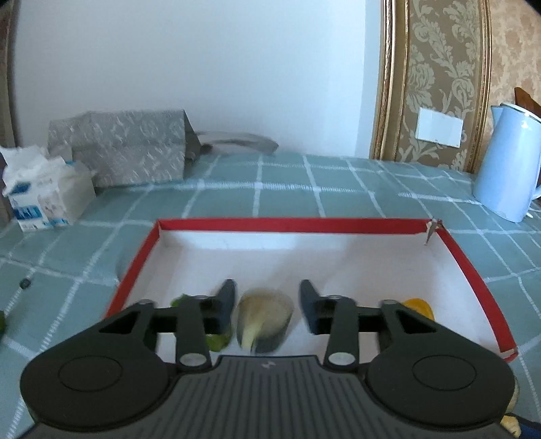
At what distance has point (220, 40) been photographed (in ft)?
1.713

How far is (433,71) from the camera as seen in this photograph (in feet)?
1.567

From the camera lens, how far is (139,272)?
0.671 ft

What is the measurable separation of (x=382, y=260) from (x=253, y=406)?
0.792 feet

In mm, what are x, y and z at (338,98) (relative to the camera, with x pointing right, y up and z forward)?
(194, 350, 616)

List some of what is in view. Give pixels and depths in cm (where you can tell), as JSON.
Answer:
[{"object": "grey bag", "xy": [124, 148], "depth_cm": 37.0}, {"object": "red tray", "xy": [290, 225], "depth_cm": 26.2}, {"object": "tissue box", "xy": [44, 196]}]

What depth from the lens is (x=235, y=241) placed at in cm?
26.2

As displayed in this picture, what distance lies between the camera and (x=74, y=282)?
0.209 metres

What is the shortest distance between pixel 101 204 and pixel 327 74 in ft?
2.017

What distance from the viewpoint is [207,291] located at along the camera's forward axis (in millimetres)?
215

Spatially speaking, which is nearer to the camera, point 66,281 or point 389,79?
point 66,281

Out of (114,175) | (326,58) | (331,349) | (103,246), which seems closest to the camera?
(331,349)

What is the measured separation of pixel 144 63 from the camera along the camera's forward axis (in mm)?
536

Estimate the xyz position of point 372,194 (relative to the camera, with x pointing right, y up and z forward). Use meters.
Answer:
(0.171, 0.050, 0.391)

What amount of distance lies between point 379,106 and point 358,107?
0.106 meters

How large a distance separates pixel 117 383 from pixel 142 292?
17.5cm

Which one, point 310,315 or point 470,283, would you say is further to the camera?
point 470,283

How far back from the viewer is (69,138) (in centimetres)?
33.1
